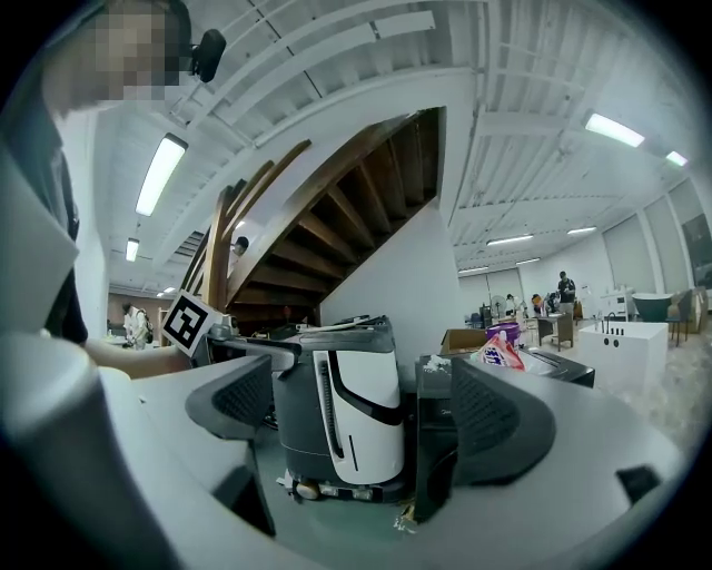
> Depth-wise, how much farther is the spot at pixel (365, 276) than the spot at pixel (278, 281)? (in meters) Reply in plain English.
My estimate is 0.69 meters.
> Point to a wooden staircase, then give the depth in meters.
(324, 224), 1.33 meters
